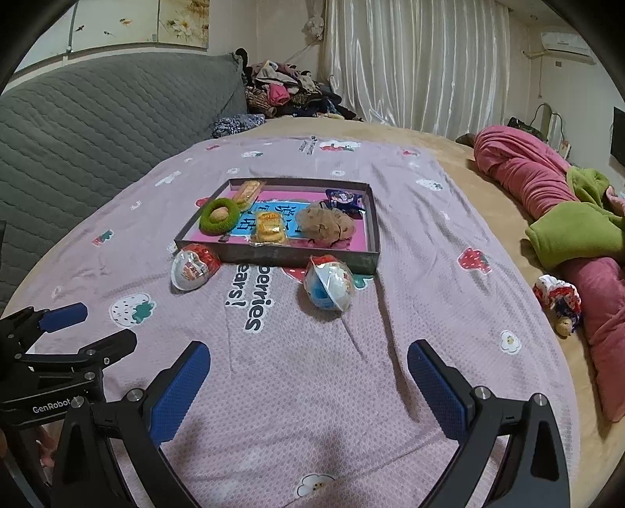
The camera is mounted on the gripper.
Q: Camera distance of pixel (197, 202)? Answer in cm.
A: 46.9
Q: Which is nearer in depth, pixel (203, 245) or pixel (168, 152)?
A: pixel (203, 245)
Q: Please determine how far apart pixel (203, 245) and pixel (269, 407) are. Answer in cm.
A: 22.7
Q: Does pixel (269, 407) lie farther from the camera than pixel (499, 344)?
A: Nope
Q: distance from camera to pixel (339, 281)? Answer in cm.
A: 23.9
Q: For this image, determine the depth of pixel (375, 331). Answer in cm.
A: 23.6
